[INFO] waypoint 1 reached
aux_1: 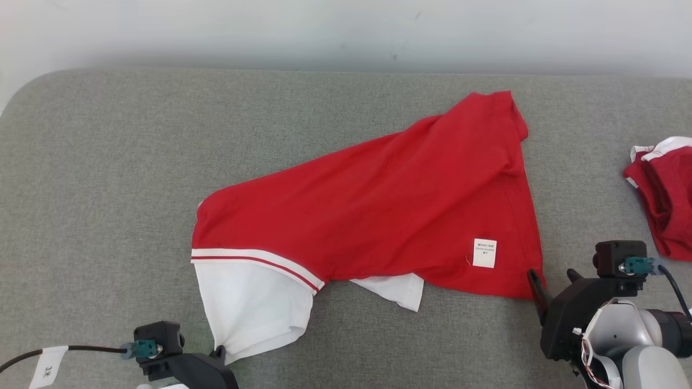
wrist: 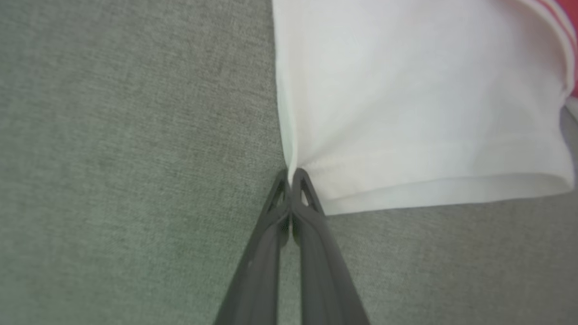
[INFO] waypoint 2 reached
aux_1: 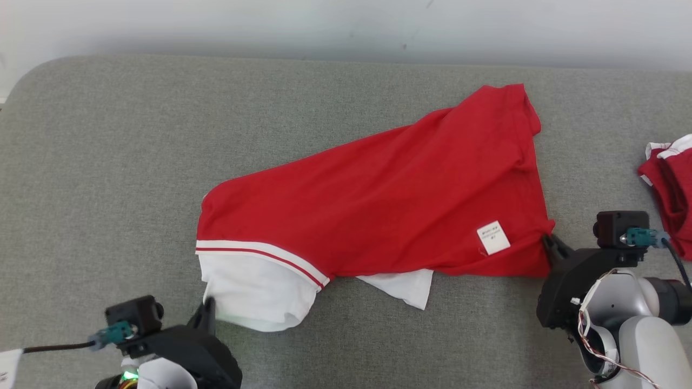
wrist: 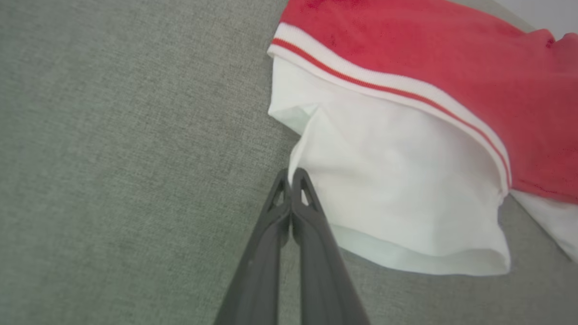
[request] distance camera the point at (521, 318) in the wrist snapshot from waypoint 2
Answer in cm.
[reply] 14.3 cm
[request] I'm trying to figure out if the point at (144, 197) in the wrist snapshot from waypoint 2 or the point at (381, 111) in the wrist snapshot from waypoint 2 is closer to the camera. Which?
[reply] The point at (144, 197) in the wrist snapshot from waypoint 2
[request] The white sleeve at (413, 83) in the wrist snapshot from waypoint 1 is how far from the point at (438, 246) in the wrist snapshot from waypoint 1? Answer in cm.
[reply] 8.3 cm
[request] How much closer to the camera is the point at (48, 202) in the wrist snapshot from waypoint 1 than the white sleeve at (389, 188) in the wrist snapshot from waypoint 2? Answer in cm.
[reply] 3.9 cm
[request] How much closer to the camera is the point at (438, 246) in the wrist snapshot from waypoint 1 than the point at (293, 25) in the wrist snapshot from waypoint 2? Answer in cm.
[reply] 2.6 cm
